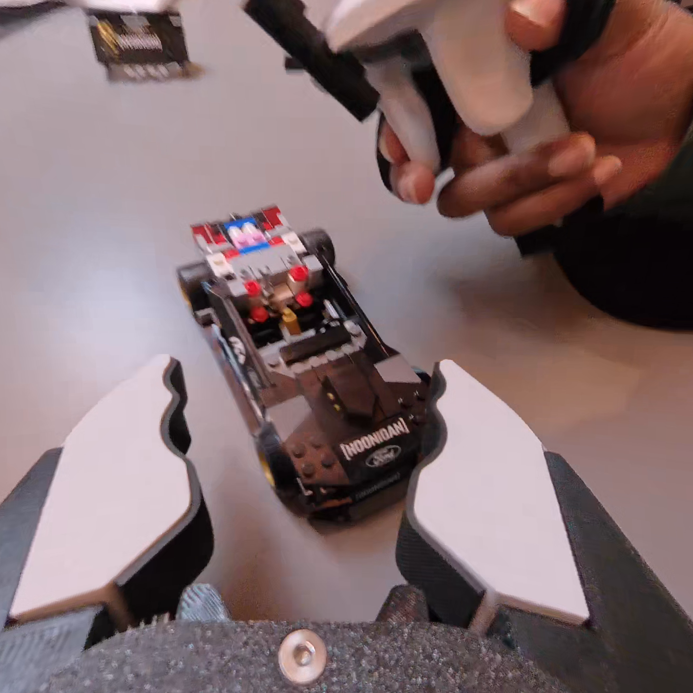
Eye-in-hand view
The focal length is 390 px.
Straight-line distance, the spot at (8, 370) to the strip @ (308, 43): 18 cm.
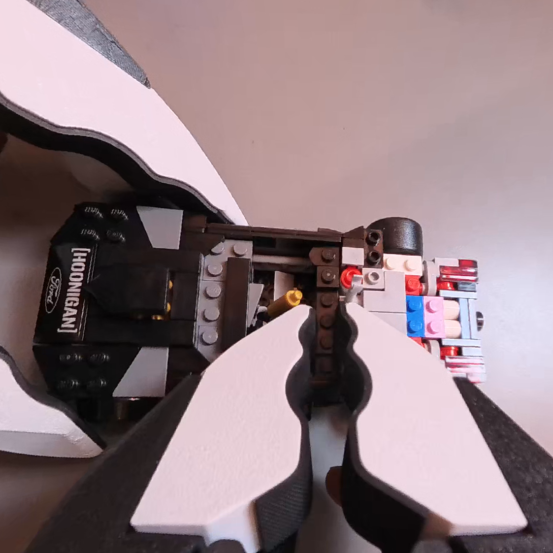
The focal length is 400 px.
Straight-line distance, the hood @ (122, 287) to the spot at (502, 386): 15 cm.
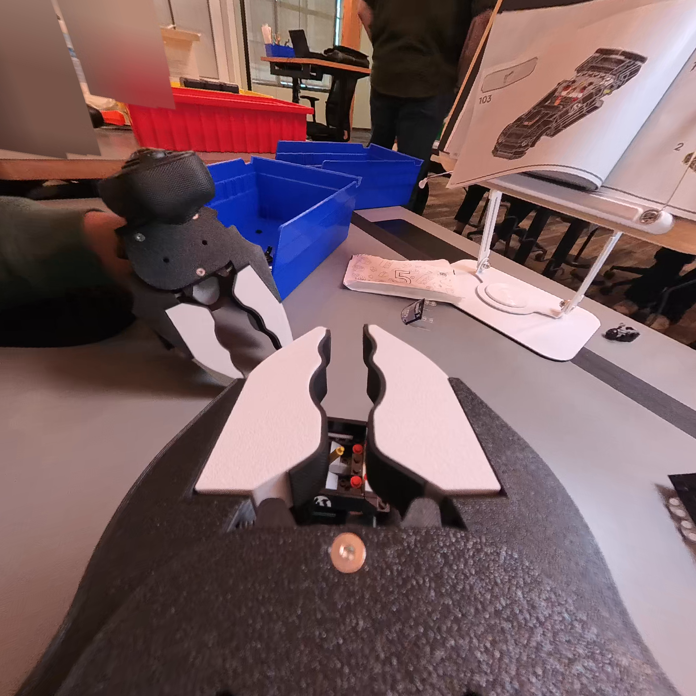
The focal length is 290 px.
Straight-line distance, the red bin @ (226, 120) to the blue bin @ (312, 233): 53 cm.
